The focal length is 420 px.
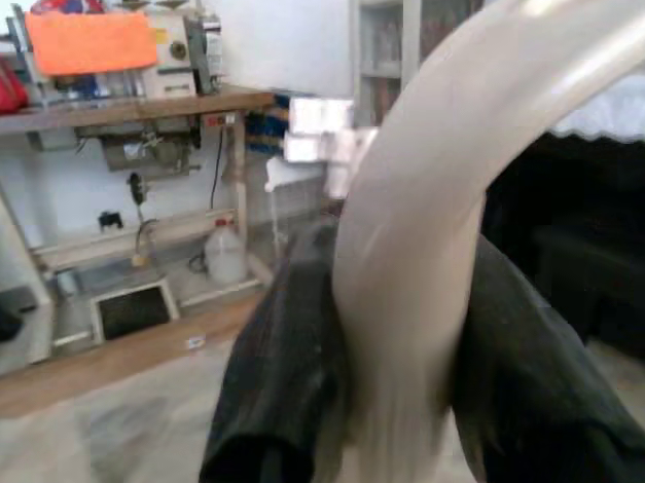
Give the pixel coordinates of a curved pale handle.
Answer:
(414,230)

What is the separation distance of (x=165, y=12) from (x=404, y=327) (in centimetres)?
120.9

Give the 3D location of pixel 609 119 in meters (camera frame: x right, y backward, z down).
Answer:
(0.522, -0.741, -0.221)

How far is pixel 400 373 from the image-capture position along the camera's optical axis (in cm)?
6.5

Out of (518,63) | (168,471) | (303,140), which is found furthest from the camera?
(303,140)

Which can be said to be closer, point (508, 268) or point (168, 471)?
point (508, 268)

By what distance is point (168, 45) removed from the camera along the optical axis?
1051 mm

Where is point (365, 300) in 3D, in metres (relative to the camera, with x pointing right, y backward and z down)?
(0.006, -0.061, 0.009)

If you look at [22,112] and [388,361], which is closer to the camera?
[388,361]

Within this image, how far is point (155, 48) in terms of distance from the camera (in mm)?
1042

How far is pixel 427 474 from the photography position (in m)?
0.08

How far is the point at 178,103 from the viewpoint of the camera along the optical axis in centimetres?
103.7

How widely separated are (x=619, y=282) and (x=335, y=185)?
2.239ft

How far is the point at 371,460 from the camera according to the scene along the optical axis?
75mm

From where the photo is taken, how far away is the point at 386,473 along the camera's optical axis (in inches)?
3.03

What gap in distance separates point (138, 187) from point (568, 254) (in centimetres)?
100.8

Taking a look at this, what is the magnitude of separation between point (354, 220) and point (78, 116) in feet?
3.58

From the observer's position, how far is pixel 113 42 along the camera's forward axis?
99.3 centimetres
